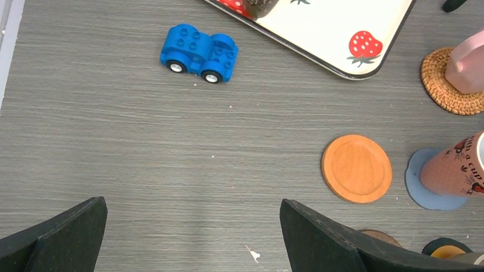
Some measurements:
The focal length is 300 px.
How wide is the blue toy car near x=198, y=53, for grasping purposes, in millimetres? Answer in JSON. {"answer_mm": 49}
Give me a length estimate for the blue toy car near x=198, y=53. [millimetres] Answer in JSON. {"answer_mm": 92}
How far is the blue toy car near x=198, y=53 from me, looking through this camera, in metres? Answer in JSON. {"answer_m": 0.370}
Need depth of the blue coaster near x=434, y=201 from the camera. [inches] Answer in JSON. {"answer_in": 14.7}
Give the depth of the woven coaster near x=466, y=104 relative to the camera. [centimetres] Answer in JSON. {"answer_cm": 41.0}
